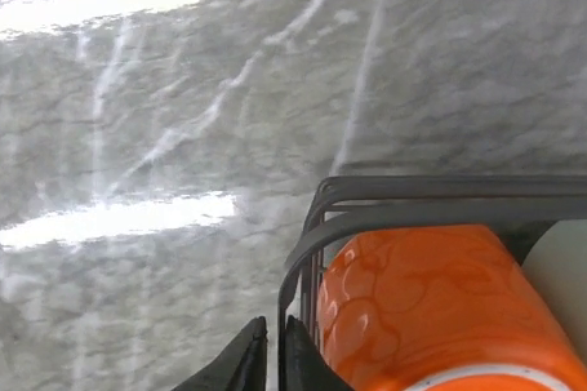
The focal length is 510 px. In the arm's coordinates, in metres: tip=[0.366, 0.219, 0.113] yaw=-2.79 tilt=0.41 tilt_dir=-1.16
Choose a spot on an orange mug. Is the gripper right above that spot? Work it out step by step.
Orange mug: pixel (437, 312)
Where the gripper would land: (288, 213)
Offset right in the picture ≈ 0.050 m
Offset up in the picture ≈ 0.002 m
Picture right, in the arm's axes = (cos(yaw), sin(yaw)) = (cos(-2.79), sin(-2.79)) = (-0.939, -0.344)
Picture up, in the arm's axes = (-sin(yaw), cos(yaw)) = (0.344, -0.939)
Move = offset right × picture right + offset up × picture up = 0.050 × (-0.939, -0.344) + 0.002 × (0.344, -0.939) = (-0.046, -0.019) m
Target = tip + move = (0.366, 0.219) + (-0.046, -0.019) = (0.320, 0.200) m
Distance to move = √((-0.046)² + (-0.019)²) = 0.050 m
Lined up (within 0.02 m)? 0.050 ≥ 0.02, so no
